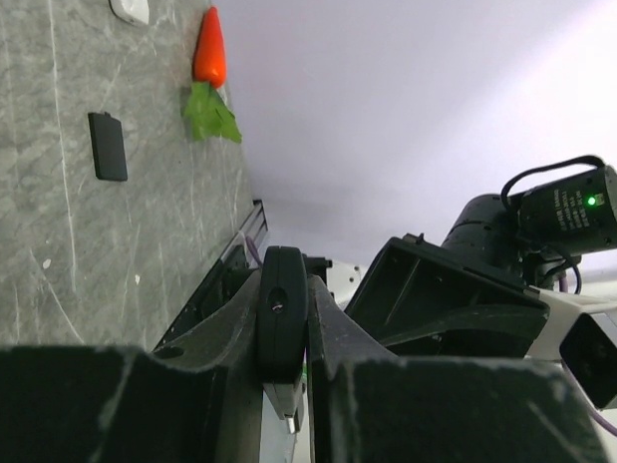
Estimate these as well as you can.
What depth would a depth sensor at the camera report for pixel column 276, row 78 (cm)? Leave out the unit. 72.1
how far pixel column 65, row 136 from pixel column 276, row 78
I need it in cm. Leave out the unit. 49.1
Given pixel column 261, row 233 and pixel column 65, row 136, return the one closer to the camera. pixel column 65, row 136
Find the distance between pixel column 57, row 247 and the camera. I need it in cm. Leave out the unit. 27.8
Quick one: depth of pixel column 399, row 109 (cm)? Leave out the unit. 72.2
